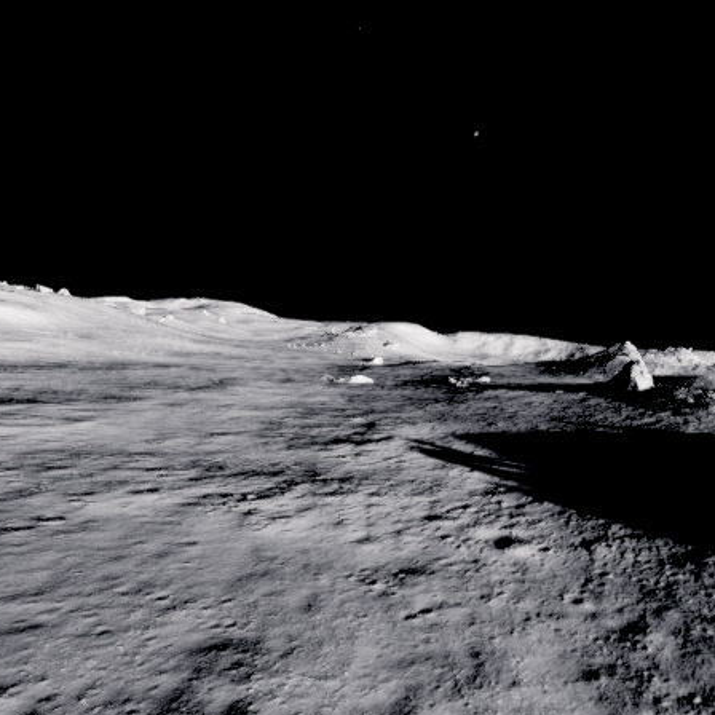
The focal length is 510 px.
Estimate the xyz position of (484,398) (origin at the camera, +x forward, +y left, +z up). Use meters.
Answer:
(55.83, -14.24, -4.87)

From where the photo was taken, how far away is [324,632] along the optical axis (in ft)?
36.8

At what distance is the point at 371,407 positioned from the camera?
4869cm

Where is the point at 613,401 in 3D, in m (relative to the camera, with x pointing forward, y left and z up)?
(50.83, -26.41, -4.80)

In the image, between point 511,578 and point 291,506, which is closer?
point 511,578

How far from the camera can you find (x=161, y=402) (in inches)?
1561

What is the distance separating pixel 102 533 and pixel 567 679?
13.2 metres

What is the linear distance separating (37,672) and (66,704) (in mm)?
1162

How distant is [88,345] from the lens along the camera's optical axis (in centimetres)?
7553

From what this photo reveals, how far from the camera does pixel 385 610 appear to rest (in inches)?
488

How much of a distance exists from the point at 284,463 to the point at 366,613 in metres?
14.0

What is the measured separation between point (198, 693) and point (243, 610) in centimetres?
286

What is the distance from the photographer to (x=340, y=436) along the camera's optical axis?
33834mm

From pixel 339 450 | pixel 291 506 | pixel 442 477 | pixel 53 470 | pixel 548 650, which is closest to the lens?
pixel 548 650

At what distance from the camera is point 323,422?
3871 cm

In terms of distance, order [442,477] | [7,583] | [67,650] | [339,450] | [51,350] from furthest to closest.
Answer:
[51,350]
[339,450]
[442,477]
[7,583]
[67,650]

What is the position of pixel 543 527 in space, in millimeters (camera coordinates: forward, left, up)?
(19047, -7266, -6715)

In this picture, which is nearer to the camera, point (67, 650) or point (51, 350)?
point (67, 650)

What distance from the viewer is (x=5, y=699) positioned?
854 centimetres

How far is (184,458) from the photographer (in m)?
24.6

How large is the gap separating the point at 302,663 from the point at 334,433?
24646 mm

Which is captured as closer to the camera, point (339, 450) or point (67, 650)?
point (67, 650)

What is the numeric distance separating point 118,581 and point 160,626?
2415 mm
